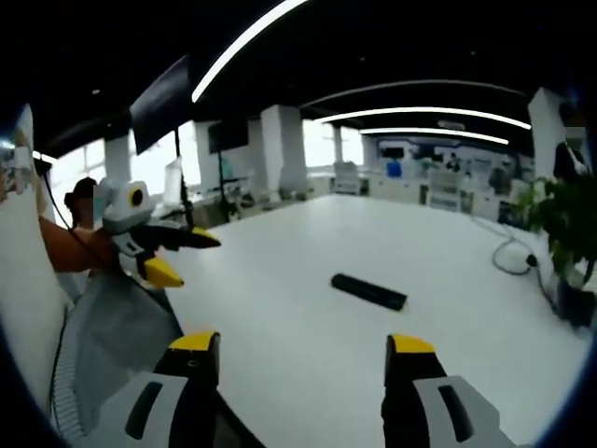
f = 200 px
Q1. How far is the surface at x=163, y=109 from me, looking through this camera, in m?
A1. About 0.614 m.

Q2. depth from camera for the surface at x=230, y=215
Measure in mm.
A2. About 2279 mm.

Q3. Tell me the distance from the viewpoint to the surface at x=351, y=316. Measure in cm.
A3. About 29.2 cm.

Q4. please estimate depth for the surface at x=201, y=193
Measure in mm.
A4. About 2379 mm.

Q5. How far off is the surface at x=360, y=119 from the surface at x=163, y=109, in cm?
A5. About 523.7 cm.

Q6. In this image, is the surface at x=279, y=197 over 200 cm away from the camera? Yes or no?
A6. Yes.

